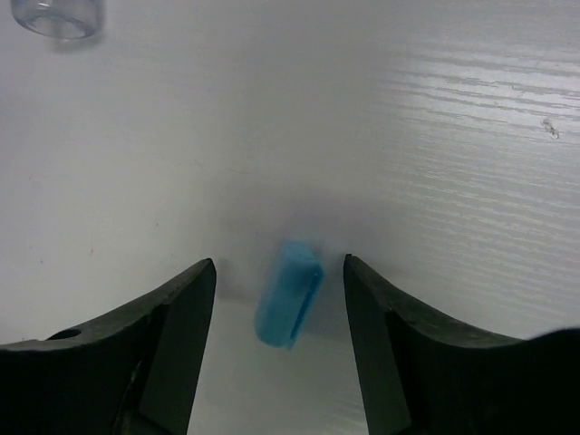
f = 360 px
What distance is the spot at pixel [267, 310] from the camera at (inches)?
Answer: 6.2 in
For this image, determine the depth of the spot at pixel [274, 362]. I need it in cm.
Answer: 16.8 cm
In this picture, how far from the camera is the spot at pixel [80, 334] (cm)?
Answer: 7.3 cm
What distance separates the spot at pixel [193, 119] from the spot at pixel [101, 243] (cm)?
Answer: 8.5 cm
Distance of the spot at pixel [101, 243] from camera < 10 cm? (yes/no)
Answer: no
